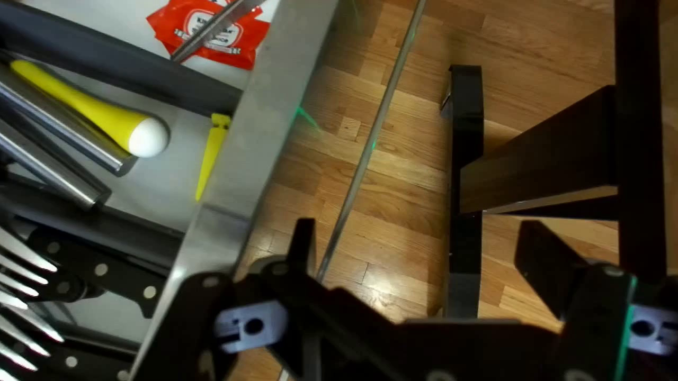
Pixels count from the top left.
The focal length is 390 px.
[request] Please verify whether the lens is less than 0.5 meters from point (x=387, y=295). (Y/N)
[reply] N
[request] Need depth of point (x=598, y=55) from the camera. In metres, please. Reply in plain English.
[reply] Close to 1.106 meters.
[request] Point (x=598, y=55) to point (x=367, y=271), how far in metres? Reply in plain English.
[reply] It's about 0.894 meters.
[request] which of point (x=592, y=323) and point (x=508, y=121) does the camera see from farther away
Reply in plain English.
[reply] Point (x=508, y=121), I'd say.
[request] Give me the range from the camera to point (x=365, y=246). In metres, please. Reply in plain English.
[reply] That's 1.026 meters.
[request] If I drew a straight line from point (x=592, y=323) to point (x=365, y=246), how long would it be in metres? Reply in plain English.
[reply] 0.945 meters or so.
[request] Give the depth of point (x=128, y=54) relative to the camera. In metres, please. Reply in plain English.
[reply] I'd say 0.255 meters.
